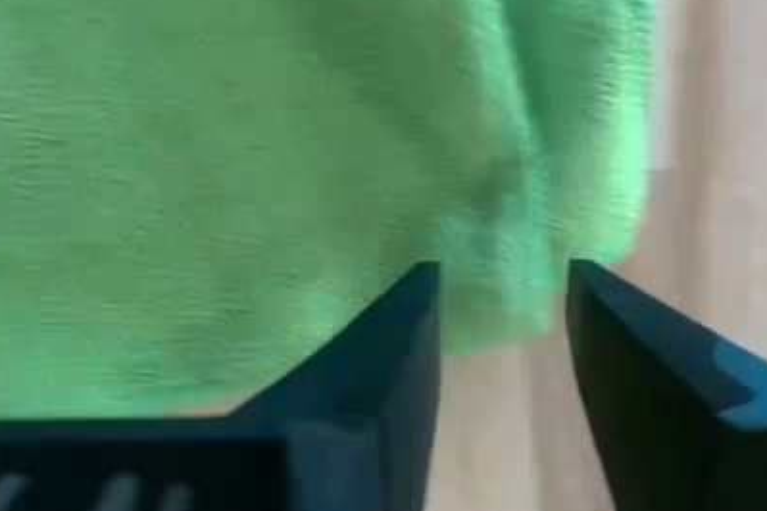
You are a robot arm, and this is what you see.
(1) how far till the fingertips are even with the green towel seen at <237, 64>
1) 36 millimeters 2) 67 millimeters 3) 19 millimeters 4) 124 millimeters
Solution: 1
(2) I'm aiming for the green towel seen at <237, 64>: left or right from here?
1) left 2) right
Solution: 1
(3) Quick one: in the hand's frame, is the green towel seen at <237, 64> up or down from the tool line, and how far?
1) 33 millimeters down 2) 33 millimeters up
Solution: 2
